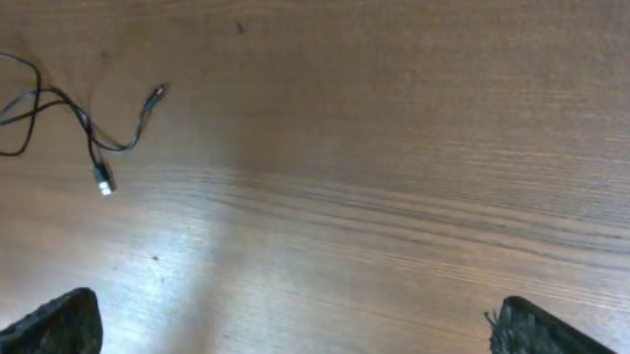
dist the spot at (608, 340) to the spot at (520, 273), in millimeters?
65
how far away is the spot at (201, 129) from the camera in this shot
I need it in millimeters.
403
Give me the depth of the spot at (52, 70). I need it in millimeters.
466
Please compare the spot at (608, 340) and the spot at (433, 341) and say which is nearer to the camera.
spot at (608, 340)
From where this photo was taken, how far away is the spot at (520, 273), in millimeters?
321
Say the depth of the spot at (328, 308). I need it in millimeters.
400
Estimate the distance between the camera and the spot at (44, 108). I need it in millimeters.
488
